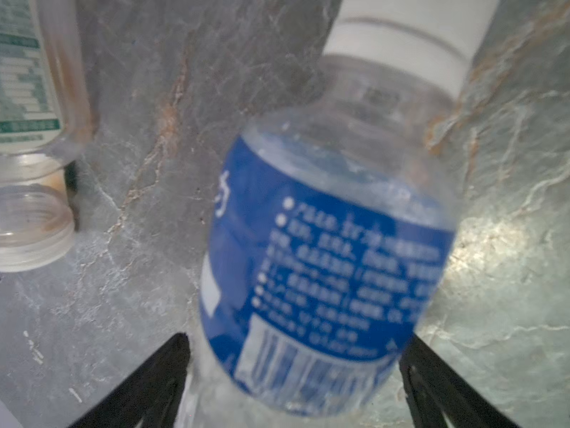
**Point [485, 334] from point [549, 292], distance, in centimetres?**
around 2.7cm

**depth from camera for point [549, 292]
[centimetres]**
around 8.6cm

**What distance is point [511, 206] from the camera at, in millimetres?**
around 81mm

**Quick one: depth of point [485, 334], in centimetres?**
around 9.8cm

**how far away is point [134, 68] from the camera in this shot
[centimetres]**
around 11.1cm

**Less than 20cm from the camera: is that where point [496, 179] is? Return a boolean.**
true

